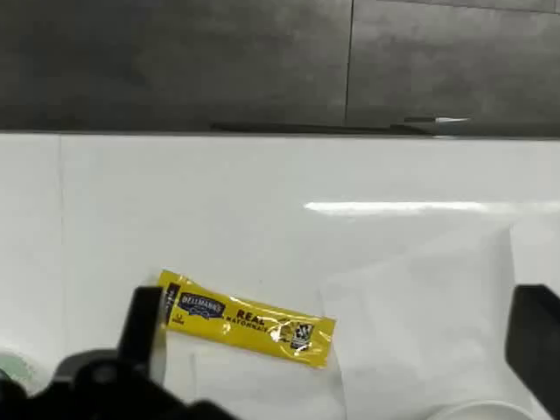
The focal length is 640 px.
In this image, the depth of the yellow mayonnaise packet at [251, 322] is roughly 35 cm.
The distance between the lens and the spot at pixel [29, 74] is 109 cm.
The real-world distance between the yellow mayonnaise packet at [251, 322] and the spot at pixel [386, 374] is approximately 9 cm.
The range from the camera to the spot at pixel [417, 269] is 38 cm.
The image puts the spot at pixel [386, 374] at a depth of 39 cm.
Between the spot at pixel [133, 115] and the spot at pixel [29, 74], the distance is 19 cm.
